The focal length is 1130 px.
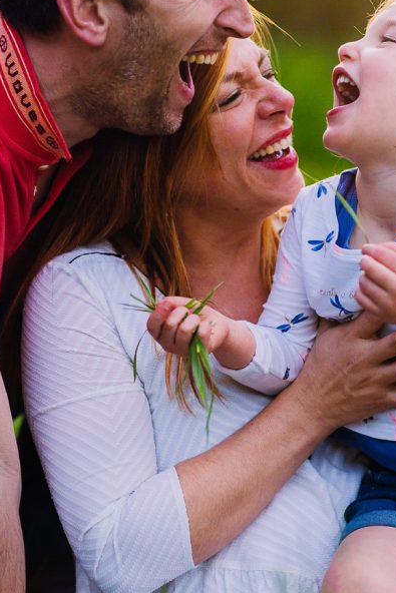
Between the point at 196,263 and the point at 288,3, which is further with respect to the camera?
the point at 288,3

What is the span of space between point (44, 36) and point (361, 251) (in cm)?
95

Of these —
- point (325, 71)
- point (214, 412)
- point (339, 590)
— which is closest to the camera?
point (339, 590)

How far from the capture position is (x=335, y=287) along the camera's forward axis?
2653 mm

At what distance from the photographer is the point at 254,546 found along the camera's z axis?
8.45 feet

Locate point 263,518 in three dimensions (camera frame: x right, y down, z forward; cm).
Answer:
(15, 51, 262)

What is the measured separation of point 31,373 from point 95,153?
2.08ft

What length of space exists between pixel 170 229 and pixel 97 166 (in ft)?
0.84

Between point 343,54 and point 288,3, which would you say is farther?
point 288,3

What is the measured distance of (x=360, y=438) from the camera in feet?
8.76

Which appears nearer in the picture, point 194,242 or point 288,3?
point 194,242

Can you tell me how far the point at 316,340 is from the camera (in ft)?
8.98

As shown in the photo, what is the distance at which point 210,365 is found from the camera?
259cm

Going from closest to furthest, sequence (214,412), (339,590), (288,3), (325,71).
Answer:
1. (339,590)
2. (214,412)
3. (325,71)
4. (288,3)

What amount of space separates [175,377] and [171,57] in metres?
0.79

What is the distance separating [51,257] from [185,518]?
0.75m

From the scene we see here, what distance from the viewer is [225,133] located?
2.89 m

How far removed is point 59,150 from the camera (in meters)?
2.73

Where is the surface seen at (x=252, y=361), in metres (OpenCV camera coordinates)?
(0.13, 0.15, 2.64)

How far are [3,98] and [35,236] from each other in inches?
18.3

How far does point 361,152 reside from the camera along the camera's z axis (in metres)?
2.61

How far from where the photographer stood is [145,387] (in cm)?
272

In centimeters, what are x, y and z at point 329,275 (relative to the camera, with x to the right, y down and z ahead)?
(31, -5, 265)
